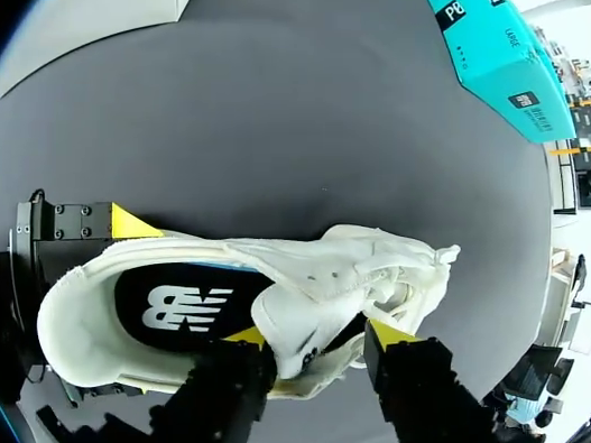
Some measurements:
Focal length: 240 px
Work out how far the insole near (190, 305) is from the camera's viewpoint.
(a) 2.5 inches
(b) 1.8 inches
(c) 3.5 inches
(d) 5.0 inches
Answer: d
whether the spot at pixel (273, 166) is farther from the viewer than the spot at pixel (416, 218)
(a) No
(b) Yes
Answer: a
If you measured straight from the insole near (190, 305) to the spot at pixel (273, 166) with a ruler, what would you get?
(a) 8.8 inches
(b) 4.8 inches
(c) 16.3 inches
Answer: b
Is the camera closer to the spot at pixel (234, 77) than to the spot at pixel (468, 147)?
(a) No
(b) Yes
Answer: b
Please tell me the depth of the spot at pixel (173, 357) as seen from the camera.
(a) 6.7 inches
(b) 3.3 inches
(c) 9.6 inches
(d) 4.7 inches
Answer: d
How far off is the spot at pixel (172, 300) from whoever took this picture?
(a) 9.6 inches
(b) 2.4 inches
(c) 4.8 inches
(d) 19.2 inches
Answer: c
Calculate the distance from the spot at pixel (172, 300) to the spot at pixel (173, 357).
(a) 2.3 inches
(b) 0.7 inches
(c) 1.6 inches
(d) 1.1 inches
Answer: c
